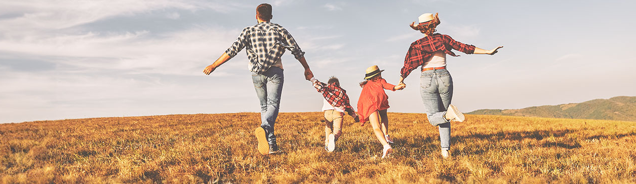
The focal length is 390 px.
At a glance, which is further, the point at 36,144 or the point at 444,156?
the point at 36,144

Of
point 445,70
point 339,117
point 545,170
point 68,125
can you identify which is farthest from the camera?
point 68,125

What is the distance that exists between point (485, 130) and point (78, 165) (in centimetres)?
1049

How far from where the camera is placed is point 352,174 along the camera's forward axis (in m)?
5.68

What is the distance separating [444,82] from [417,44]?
814mm

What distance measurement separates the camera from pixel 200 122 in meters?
16.6

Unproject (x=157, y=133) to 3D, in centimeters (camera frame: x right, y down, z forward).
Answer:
(-490, 128, 1288)

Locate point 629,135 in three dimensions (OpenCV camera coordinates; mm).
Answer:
(8808, 1245, 9941)

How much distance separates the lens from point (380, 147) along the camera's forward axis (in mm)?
8019

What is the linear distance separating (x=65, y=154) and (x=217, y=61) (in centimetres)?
462

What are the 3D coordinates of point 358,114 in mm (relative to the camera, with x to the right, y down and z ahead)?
(808, 436, 7479)

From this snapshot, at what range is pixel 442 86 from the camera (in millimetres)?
6367

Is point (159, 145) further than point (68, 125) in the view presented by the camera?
No

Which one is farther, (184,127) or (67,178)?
(184,127)

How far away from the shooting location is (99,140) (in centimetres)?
1144

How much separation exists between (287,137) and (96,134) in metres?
6.48

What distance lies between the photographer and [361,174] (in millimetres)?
5672

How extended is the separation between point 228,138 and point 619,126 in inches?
560

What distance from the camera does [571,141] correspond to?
871 centimetres

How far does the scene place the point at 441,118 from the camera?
6355 mm

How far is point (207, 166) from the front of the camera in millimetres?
6450

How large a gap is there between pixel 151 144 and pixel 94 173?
342 centimetres

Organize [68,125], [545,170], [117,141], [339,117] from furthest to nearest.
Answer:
[68,125], [117,141], [339,117], [545,170]
